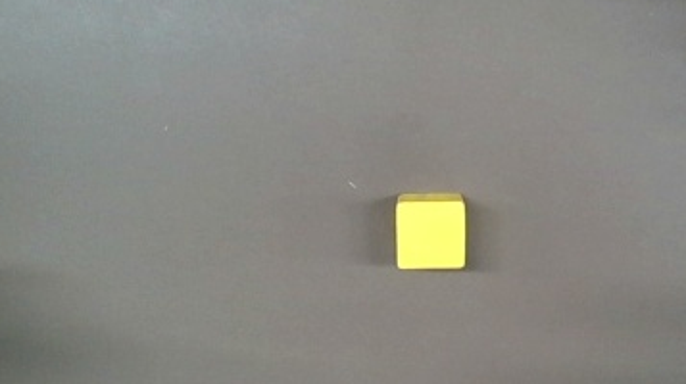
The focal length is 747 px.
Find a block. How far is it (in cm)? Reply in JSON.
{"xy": [431, 233], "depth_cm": 53.9}
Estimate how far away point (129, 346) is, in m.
0.603
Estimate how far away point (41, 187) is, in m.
0.581
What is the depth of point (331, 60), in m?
0.567
